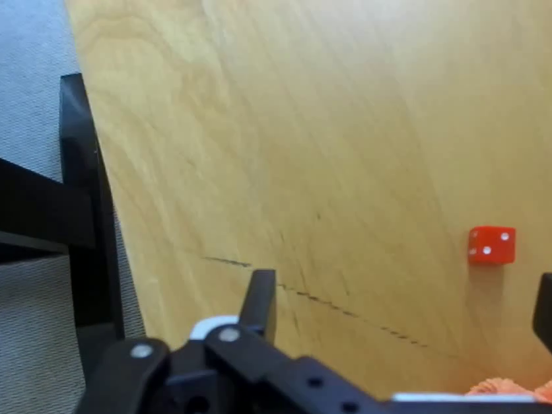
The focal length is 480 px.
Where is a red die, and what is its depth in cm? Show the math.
Location: (491, 249)
Opposite edges: (469, 245), (514, 245)
Apparent size = 514 - 469 = 45 px
True size ≈ 1.8 cm
Distance from the camera = focal length × true size / apparent size = 480 × 1.8 / 45 = 19.2 cm
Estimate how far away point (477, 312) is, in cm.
21.1
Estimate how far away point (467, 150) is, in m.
0.220
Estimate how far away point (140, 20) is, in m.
0.235
